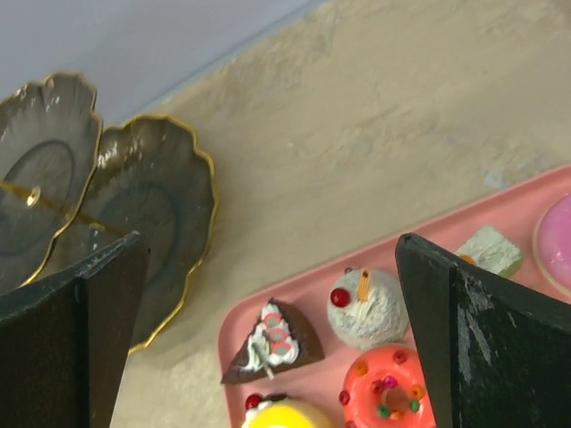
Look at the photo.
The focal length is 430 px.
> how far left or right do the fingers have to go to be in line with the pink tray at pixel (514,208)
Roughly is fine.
Right: 16 cm.
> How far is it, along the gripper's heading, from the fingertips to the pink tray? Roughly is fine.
9 cm.
